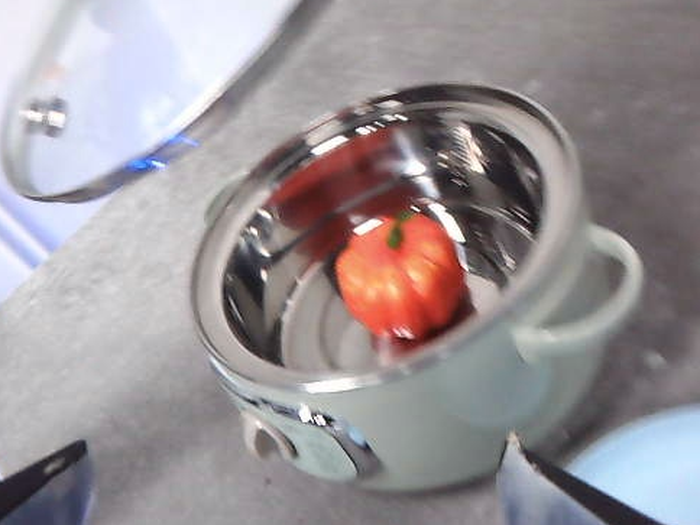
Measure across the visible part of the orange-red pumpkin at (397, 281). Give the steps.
True size ≈ 7.2 cm
Endpoints: (347, 306), (455, 253)
Size in the image = √((455 − 347)² + (306 − 253)²) = 120 px
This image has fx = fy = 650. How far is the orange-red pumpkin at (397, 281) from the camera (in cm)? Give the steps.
Distance from the camera = focal length × true size ÷ size in the image = 650 × 7.2 ÷ 120 = 39.0 cm
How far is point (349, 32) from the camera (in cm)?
80.2
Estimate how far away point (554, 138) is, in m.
0.346
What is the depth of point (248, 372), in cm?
35.3
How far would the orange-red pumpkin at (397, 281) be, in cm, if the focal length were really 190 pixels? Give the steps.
Distance from the camera = focal length × true size ÷ size in the image = 190 × 7.2 ÷ 120 = 11.4 cm
